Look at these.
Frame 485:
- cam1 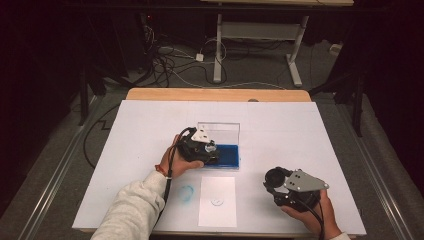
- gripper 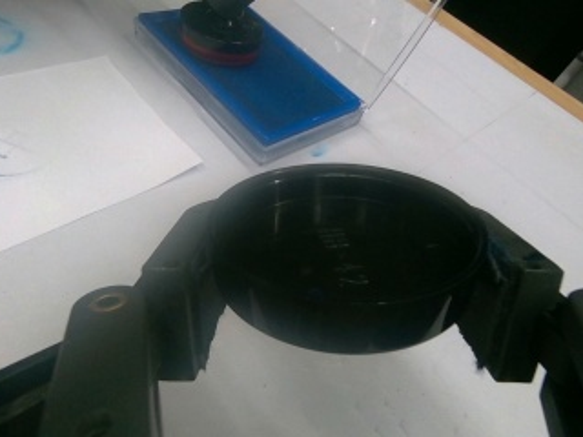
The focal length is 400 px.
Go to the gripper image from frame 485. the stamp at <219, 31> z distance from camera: 24 cm
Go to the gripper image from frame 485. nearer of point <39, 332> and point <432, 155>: point <39, 332>
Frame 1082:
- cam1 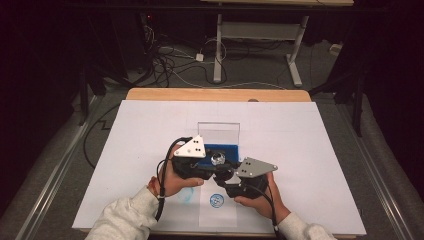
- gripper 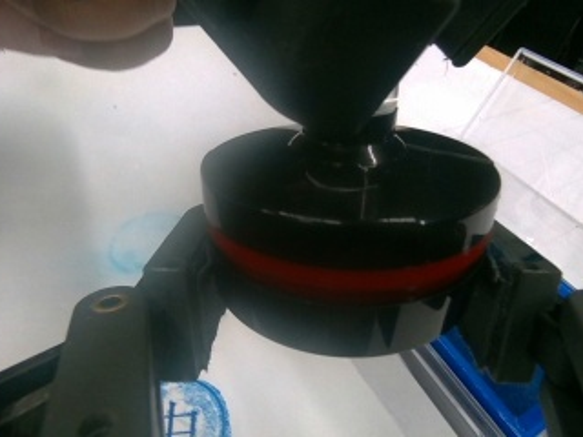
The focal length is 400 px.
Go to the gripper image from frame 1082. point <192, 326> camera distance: 7 cm
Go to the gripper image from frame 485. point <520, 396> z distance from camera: 17 cm
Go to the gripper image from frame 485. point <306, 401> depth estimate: 15 cm
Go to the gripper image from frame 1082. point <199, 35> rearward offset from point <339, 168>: 35 cm
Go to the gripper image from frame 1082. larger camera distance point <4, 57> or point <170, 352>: point <4, 57>
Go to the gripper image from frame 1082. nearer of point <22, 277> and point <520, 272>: point <520, 272>
